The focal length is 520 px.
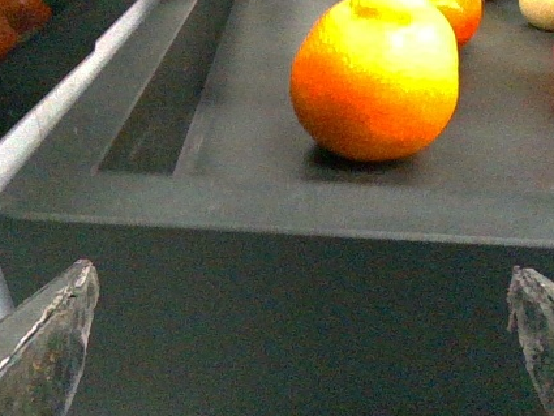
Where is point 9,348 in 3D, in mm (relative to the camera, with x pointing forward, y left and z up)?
(73, 38, -20)

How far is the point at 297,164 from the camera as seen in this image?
0.948 ft

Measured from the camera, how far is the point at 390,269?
0.532 ft

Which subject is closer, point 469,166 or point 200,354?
point 200,354

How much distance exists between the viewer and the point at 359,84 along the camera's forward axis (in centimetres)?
24.5

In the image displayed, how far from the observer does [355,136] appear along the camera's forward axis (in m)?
0.262

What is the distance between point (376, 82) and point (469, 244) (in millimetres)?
111

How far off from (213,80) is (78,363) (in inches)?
12.93

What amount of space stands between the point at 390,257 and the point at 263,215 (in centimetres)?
4.0

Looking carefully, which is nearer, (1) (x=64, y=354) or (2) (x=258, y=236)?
(1) (x=64, y=354)

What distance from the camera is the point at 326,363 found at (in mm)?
184

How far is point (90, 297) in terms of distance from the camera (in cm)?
9.8

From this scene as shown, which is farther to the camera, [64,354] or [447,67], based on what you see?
[447,67]

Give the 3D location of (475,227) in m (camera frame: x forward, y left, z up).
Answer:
(0.161, -0.060, -0.006)

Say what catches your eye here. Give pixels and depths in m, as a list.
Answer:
- lip [335, 211]: 0.164 m
- big orange [374, 76]: 0.242 m

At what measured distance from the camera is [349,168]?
28.5 cm

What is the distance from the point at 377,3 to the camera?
9.60 inches

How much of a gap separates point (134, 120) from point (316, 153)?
0.387ft
